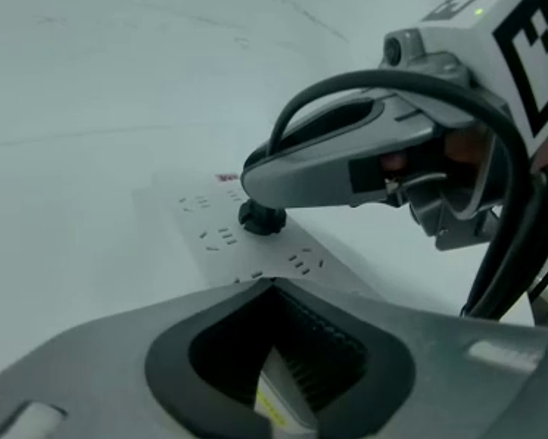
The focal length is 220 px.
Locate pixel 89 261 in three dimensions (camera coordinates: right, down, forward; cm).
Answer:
(-12.7, 3.5, 13.2)

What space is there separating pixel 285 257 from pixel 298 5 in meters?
0.580

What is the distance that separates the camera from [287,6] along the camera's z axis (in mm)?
362

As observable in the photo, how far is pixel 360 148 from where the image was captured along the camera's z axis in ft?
0.288

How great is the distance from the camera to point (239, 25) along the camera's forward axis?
0.327 metres

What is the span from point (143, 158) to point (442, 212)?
0.310 metres

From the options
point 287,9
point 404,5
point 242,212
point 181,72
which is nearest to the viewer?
point 242,212

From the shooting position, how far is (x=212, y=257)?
147 millimetres

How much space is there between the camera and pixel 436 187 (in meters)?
0.113

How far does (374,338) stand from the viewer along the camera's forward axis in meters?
0.067

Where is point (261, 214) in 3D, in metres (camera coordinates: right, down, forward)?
(-0.008, -0.003, 0.149)

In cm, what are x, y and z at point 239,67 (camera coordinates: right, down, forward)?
(-7.5, -31.4, 38.9)

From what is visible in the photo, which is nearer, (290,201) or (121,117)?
(290,201)

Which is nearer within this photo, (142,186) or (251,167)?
(251,167)

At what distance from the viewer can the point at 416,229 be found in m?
0.281

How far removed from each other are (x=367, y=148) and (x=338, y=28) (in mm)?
724

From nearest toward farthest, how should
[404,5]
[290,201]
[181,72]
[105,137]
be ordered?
[290,201], [105,137], [181,72], [404,5]

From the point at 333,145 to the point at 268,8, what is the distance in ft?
1.553

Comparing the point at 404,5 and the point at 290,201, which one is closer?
the point at 290,201

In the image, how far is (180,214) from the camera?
163 millimetres

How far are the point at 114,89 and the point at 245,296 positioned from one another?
1.187 ft

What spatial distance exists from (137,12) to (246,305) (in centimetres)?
39.8

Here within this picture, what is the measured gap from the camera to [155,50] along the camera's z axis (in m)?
0.263
